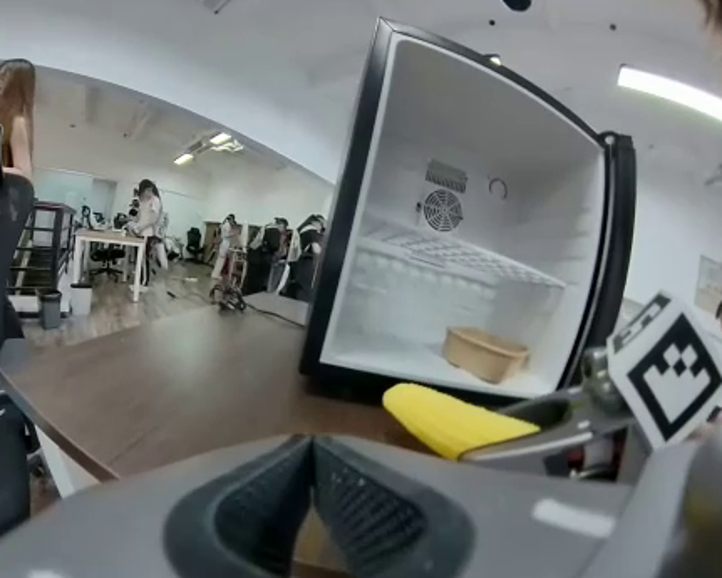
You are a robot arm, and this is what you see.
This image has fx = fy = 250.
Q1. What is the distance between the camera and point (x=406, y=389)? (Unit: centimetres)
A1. Roughly 22.6 centimetres from the viewpoint.

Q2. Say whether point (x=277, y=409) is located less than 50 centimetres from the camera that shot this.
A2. yep

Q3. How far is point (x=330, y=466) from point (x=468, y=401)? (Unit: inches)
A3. It comes to 11.6 inches.

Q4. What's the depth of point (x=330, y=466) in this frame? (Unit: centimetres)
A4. About 8.6 centimetres.

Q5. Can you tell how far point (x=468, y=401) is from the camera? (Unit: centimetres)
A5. Close to 32.2 centimetres.

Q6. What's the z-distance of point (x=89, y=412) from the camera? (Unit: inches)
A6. 4.7 inches.

